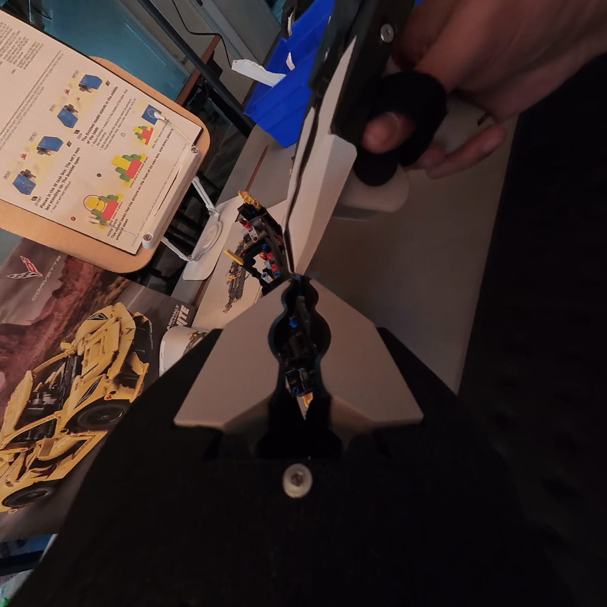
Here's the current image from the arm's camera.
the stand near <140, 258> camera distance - 45.2 centimetres
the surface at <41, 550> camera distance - 136.4 centimetres
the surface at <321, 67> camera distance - 14.1 centimetres
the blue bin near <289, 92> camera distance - 42.1 centimetres
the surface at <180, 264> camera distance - 251.7 centimetres
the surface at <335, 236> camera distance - 32.8 centimetres
